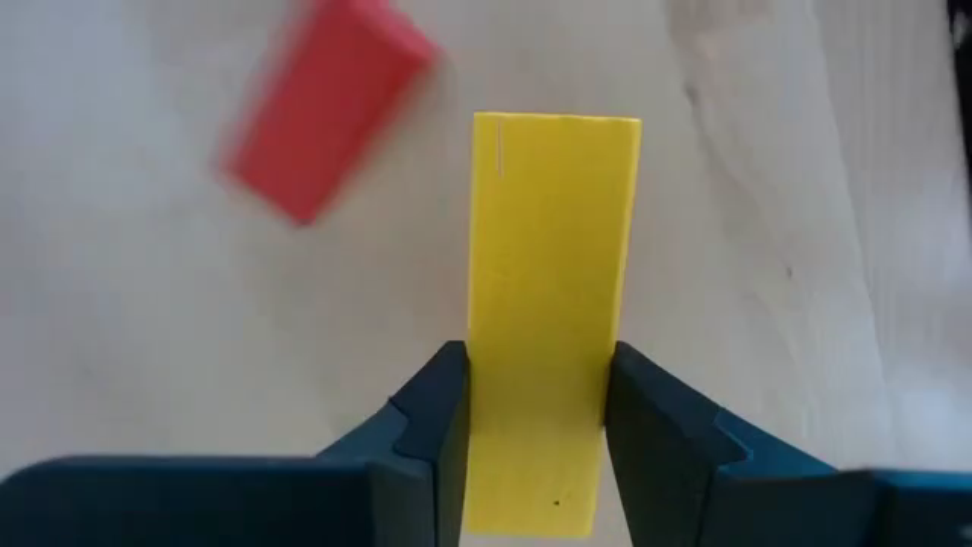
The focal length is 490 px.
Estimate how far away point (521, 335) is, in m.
0.092
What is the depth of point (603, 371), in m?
0.092
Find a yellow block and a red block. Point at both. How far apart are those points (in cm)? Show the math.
Yellow block: pixel (555, 161), depth ≈ 8.4 cm
Red block: pixel (359, 55), depth ≈ 12.9 cm
Gap across the image ≈ 6.0 cm
Depth gap = 12.9 - 8.4 = 4.5 cm
Distance = √(gap across the image² + depth gap²) = √(6.0² + 4.5²) = 7.5 cm
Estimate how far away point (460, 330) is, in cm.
16.5
